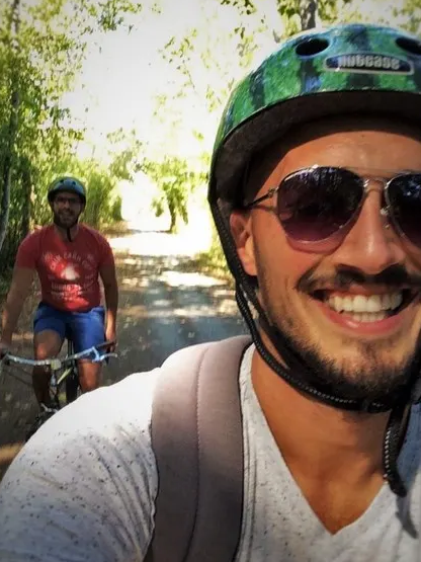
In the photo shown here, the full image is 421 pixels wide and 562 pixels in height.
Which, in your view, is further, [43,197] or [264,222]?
[43,197]

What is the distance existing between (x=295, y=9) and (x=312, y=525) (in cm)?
693

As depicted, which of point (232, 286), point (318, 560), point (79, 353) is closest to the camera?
point (318, 560)

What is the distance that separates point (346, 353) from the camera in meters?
1.34

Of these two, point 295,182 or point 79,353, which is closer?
point 295,182

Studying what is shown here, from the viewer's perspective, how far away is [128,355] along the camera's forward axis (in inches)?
269

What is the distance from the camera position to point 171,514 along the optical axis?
42.1 inches

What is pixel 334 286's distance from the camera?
135 cm

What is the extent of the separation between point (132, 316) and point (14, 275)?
569 centimetres

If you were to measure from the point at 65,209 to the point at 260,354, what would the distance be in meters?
2.73

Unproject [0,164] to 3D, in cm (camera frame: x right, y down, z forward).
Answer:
(-436, -242, 958)

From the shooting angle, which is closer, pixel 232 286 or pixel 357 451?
pixel 357 451

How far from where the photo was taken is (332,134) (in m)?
1.45

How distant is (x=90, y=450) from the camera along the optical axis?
3.65ft

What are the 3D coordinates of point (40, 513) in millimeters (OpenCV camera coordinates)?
(-359, 492, 1008)

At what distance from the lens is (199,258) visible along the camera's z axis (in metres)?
17.2

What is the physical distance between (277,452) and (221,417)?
185 mm

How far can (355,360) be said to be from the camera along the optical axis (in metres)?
1.33

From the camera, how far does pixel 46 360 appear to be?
3.12 metres

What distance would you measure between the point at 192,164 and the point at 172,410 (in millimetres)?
18609

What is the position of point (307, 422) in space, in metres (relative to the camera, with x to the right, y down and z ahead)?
(0.28, 0.41, 1.38)

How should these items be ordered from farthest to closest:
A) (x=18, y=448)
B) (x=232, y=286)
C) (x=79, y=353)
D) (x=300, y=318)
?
1. (x=232, y=286)
2. (x=18, y=448)
3. (x=79, y=353)
4. (x=300, y=318)

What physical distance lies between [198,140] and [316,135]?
14641mm
